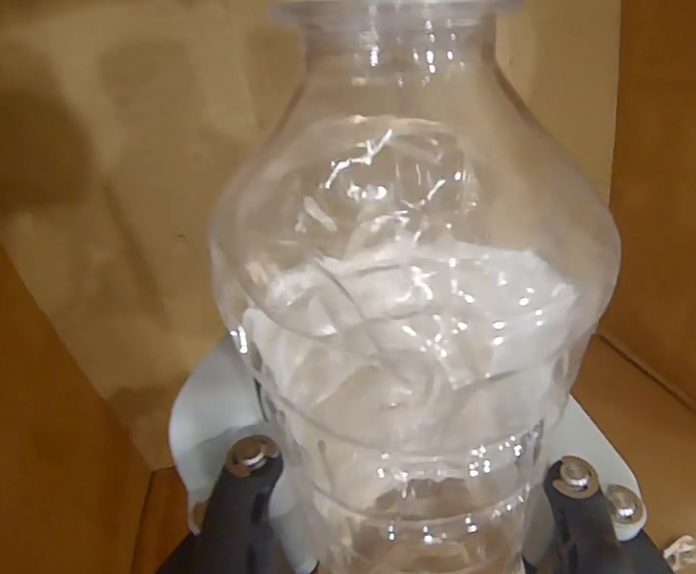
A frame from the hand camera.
1. i need the depth for pixel (x=184, y=82)
a: 0.195 meters b: 0.626 meters c: 0.349 meters d: 1.121 meters
a
2. Length of the straight line joining pixel (x=192, y=396) and pixel (x=192, y=444), in metres?
0.011 meters
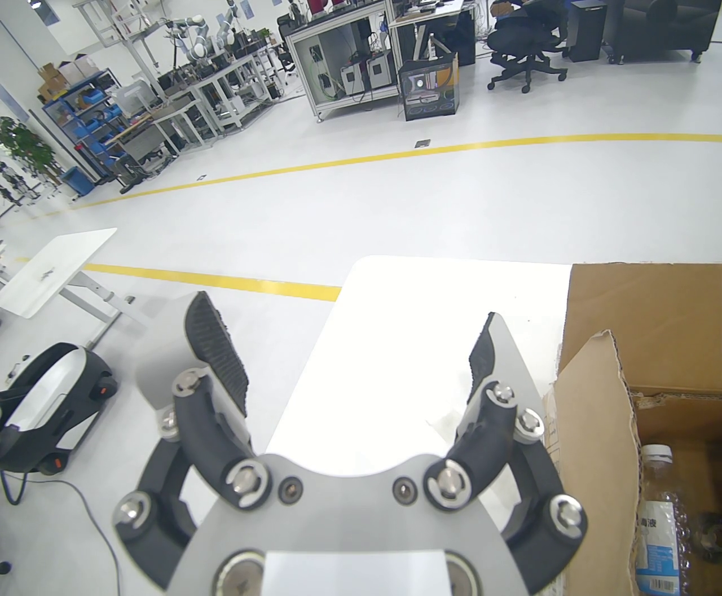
3. i need the depth for pixel (x=494, y=21)
a: 5.544 meters b: 2.223 meters c: 3.510 meters
c
4. Length of the straight line joining pixel (x=377, y=65) and pixel (x=399, y=281)?
a: 6.567 meters b: 3.060 meters
b
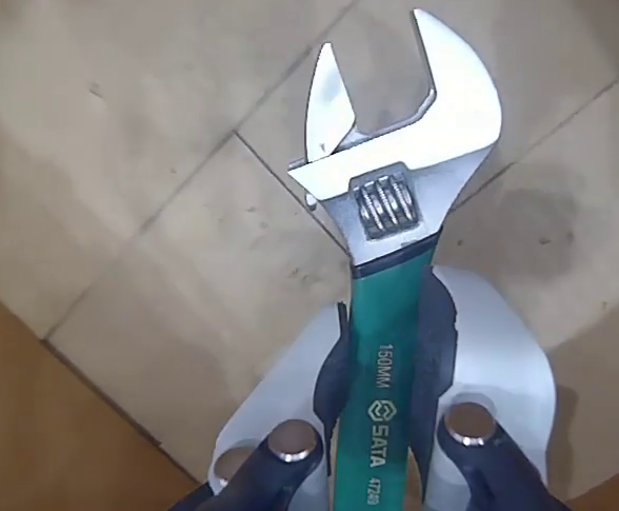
5. i need the depth for pixel (x=216, y=275)
a: 0.177 meters b: 0.274 meters
a
6. Length of the straight line joining pixel (x=359, y=506) and pixel (x=573, y=22)?
a: 0.084 meters b: 0.141 meters
b
